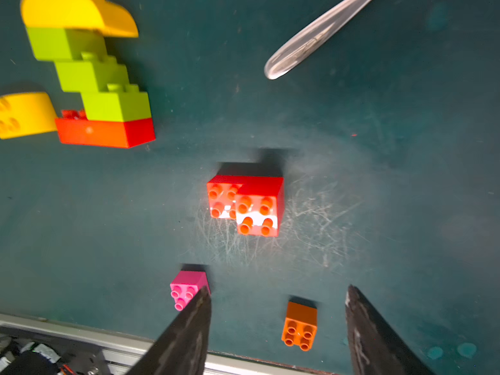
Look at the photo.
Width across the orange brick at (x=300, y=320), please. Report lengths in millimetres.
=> I'd estimate 32 millimetres.
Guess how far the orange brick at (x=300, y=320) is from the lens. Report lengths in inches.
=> Roughly 8.5 inches.
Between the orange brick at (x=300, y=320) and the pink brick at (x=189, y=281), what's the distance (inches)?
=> Straight line: 4.7 inches.
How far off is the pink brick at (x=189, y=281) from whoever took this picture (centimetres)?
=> Maybe 22.7 centimetres.
